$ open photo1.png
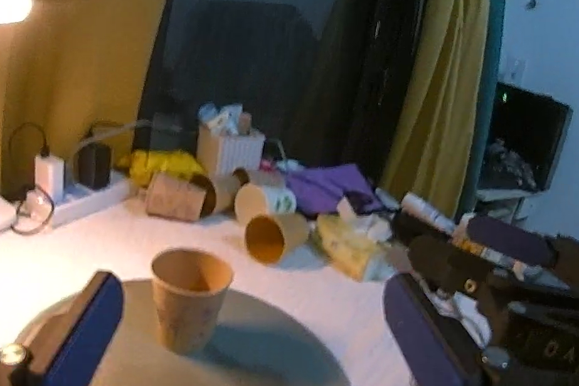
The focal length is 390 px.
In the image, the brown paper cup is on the left.
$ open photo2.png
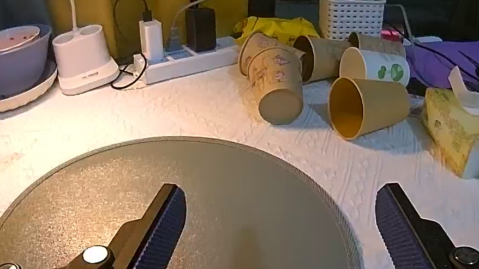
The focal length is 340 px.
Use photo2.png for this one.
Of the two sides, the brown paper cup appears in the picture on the right.
